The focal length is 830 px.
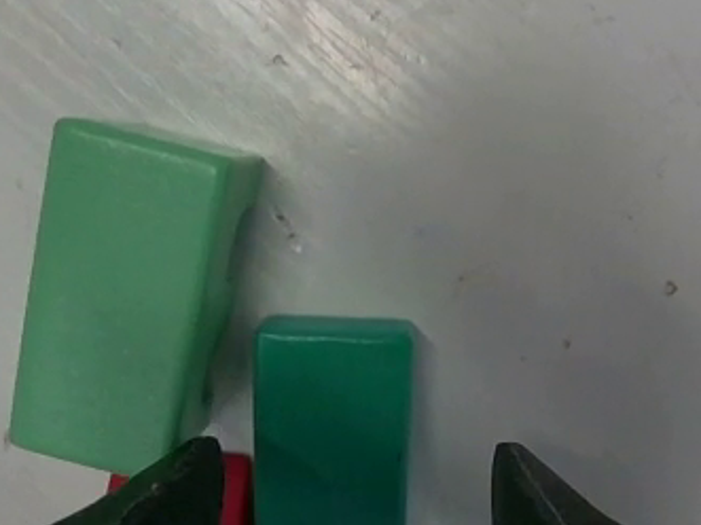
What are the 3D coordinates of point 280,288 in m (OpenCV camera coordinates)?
(-0.014, 0.006, 0.168)

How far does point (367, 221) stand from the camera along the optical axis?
0.164 meters

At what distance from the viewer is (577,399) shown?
0.543 ft

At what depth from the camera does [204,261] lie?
139 millimetres

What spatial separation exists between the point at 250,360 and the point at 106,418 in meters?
0.035

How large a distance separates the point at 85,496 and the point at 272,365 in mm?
59

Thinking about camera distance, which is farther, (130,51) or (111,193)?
(130,51)

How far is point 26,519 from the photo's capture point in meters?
0.180

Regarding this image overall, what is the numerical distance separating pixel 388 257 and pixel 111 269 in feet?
0.175

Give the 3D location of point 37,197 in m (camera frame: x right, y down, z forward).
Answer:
(-0.062, -0.012, 0.169)

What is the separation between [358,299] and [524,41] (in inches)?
2.27

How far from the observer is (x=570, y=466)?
0.550 ft

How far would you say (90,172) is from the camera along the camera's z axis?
0.454ft

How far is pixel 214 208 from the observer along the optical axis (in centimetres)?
13.8

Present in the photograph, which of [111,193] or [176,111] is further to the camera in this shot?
[176,111]

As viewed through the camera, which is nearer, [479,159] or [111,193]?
[111,193]

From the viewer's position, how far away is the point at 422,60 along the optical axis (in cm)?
15.9

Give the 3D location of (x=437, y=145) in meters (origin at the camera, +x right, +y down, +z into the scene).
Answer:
(0.017, -0.022, 0.161)

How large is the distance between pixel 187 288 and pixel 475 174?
5.9 centimetres

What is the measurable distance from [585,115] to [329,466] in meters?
0.082

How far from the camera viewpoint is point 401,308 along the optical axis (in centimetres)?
16.6
